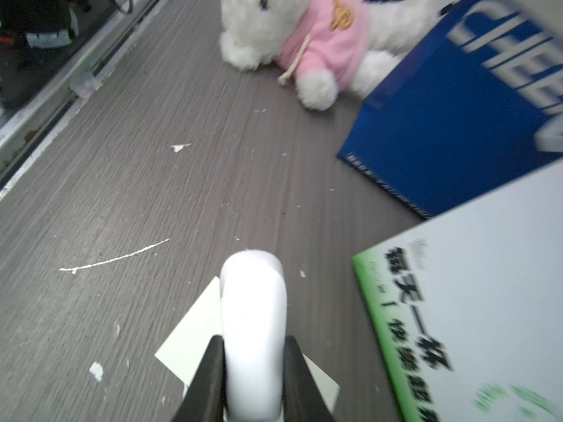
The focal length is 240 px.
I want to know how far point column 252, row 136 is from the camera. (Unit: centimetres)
28.0 centimetres
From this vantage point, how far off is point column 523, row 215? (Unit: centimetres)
14.0 centimetres
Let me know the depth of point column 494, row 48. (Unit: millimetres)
190 millimetres
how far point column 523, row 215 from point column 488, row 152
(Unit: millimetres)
131 millimetres
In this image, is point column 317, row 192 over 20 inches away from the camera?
no
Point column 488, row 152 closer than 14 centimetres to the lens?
no
